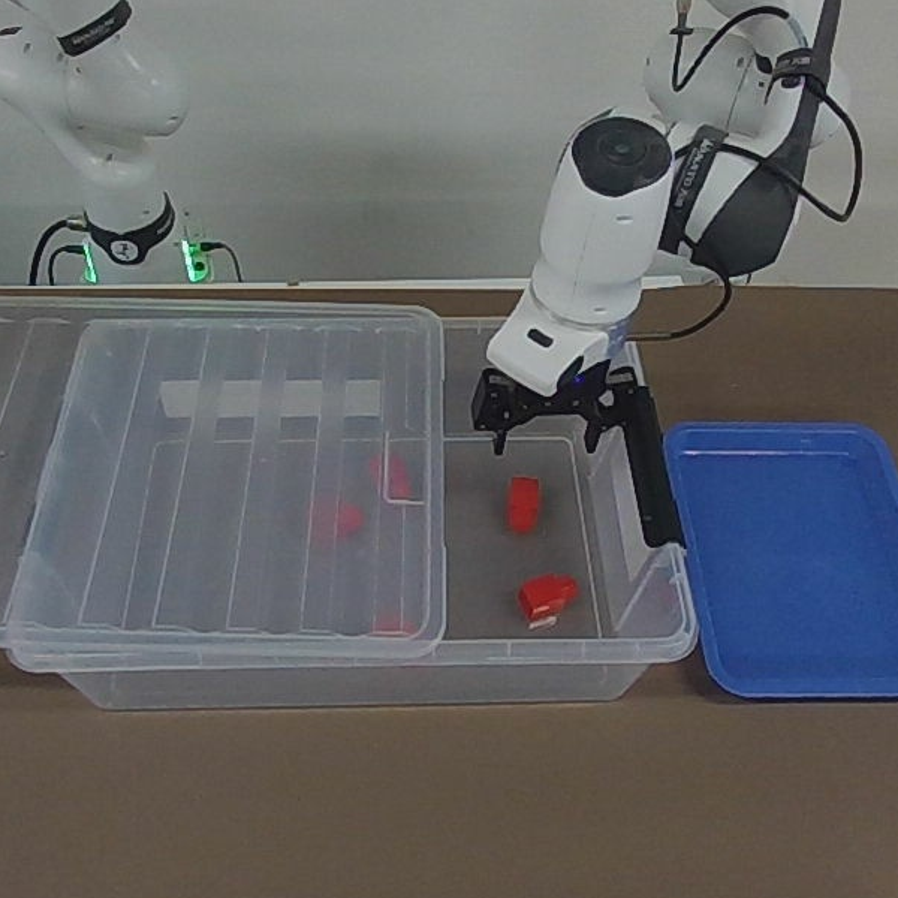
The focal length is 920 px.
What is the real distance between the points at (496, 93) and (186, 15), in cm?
56.1
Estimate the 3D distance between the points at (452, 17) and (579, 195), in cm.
111.8
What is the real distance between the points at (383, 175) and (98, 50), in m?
0.860
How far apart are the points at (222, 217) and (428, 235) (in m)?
0.436
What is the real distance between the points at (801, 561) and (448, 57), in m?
1.116
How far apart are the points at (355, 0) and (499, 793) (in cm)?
130.7
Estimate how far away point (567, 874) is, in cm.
82.2
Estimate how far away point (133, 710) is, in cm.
89.9
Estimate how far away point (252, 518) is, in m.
0.820
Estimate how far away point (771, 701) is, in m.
0.905
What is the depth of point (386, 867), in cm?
82.0
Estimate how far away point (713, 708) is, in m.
0.913
